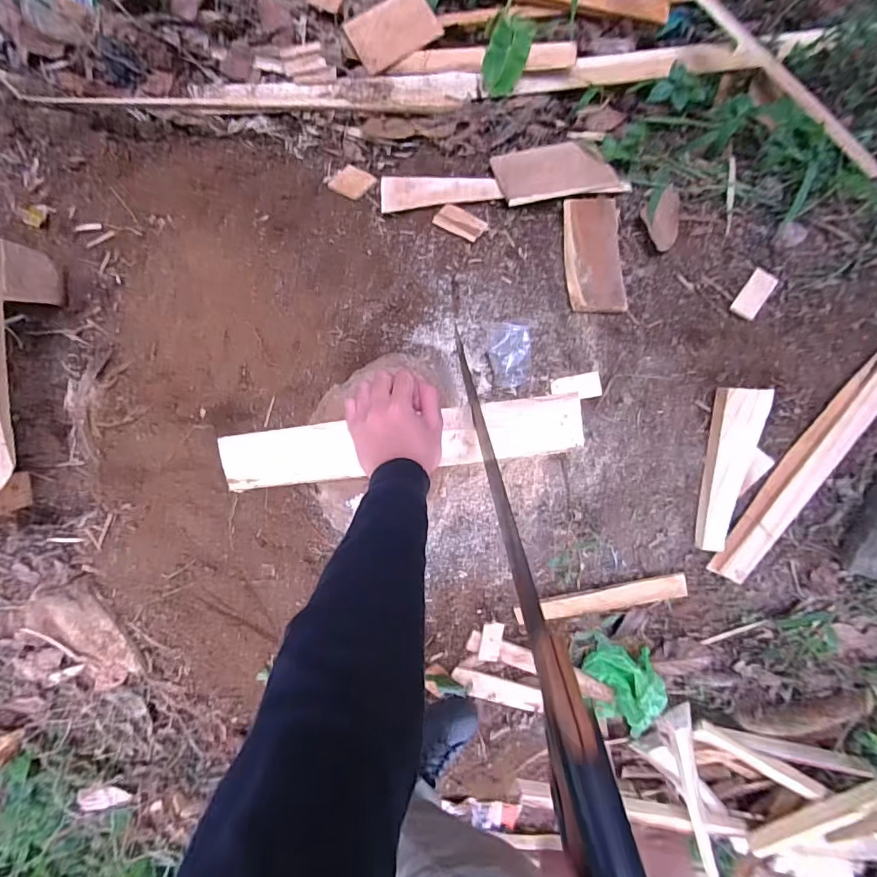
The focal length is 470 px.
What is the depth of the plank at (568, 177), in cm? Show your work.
Edges: (496, 184), (614, 169)
Actual size ~ 19.0 cm
Size in the image = sqrt((614 - 496)**2 + (184 - 169)**2) = 119 px
Distance from the camera = focal length * actual size / size in the image = 470 * 19.0 / 119 = 75.0 cm
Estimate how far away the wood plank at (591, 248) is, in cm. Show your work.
Edges: (587, 198), (598, 313)
Actual size ~ 17.8 cm
Size in the image = sqrt((598 - 587)**2 + (313 - 198)**2) = 116 px
Distance from the camera = focal length * actual size / size in the image = 470 * 17.8 / 116 = 72.1 cm
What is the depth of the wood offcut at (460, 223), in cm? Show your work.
Edges: (437, 211), (484, 234)
Actual size ~ 7.7 cm
Size in the image = sqrt((484 - 437)**2 + (234 - 211)**2) = 52 px
Distance from the camera = focal length * actual size / size in the image = 470 * 7.7 / 52 = 69.6 cm
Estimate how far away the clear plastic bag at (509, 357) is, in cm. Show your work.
Edges: (510, 322), (508, 390)
Actual size ~ 9.8 cm
Size in the image = sqrt((510 - 508)**2 + (390 - 322)**2) = 68 px
Distance from the camera = focal length * actual size / size in the image = 470 * 9.8 / 68 = 67.7 cm
